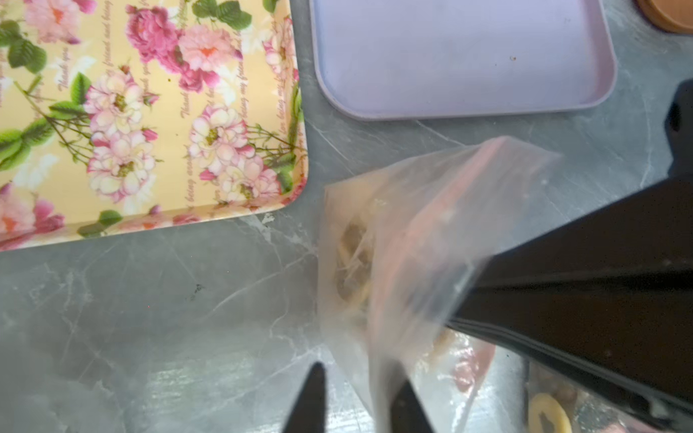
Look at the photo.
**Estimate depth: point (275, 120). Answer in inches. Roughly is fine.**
8 in

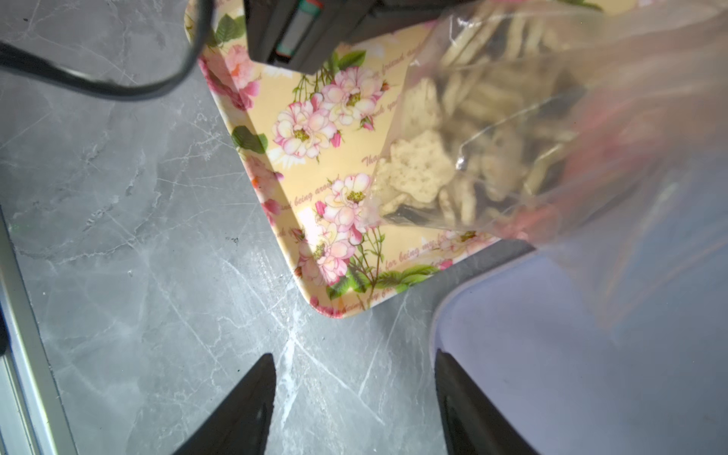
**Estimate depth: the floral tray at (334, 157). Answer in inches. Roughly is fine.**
6 in

